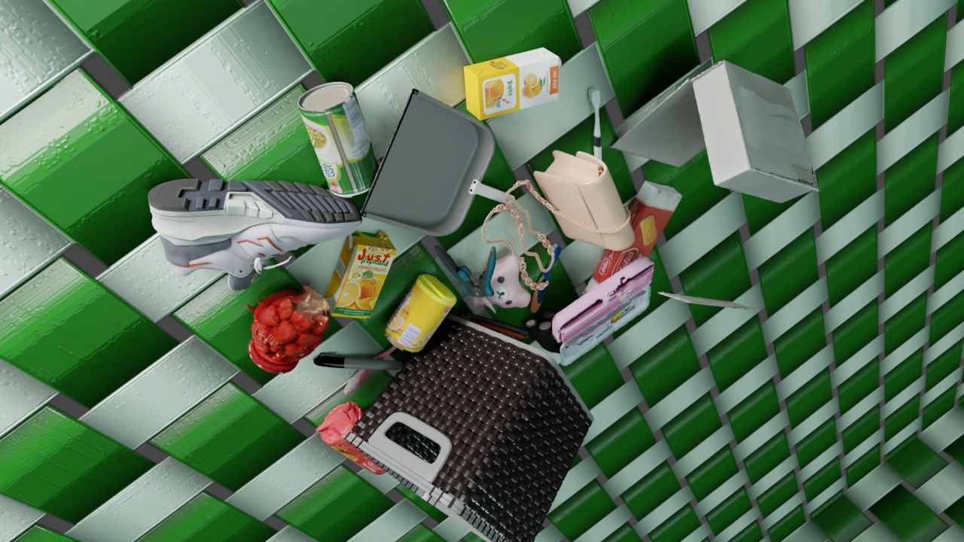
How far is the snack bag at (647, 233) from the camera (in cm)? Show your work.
Edges: (651, 181), (587, 291)
Actual span ≈ 21.4 cm
Span in pixels = √((651 − 587)² + (291 − 181)²) = 127 px
Focal length ≈ 690 px
Depth = focal length × actual span ÷ span in pixels = 690 × 21.4 ÷ 127 = 116.3 cm
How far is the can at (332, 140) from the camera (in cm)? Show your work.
Edges: (322, 84), (360, 194)
Actual span ≈ 13.9 cm
Span in pixels = √((360 − 322)² + (194 − 84)²) = 116 px
Depth = focal length × actual span ÷ span in pixels = 690 × 13.9 ÷ 116 = 82.7 cm
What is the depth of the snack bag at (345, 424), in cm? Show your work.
Edges: (348, 401), (378, 475)
Actual span ≈ 12.9 cm
Span in pixels = √((378 − 348)² + (475 − 401)²) = 80 px
Depth = focal length × actual span ÷ span in pixels = 690 × 12.9 ÷ 80 = 111.3 cm
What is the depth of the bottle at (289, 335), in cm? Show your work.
Edges: (287, 289), (287, 372)
Actual span ≈ 11.0 cm
Span in pixels = 372 − 289 = 83 px
Depth = focal length × actual span ÷ span in pixels = 690 × 11.0 ÷ 83 = 91.4 cm
